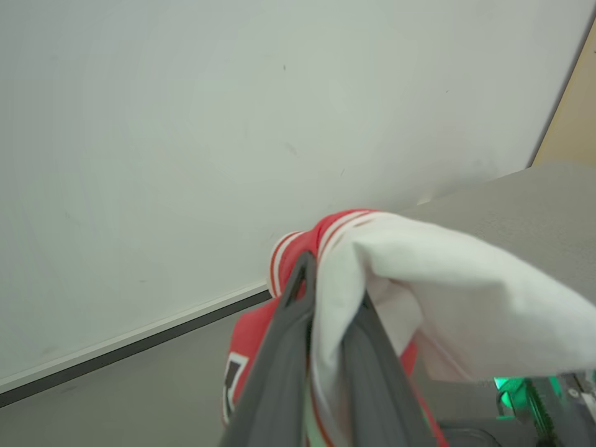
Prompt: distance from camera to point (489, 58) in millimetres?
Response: 931 mm

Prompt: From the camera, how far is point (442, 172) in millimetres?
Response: 1091 mm

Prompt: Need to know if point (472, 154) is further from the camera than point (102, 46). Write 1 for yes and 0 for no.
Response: 1

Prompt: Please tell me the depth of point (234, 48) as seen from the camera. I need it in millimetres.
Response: 548 mm

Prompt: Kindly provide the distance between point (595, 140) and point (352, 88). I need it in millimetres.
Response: 1204 mm

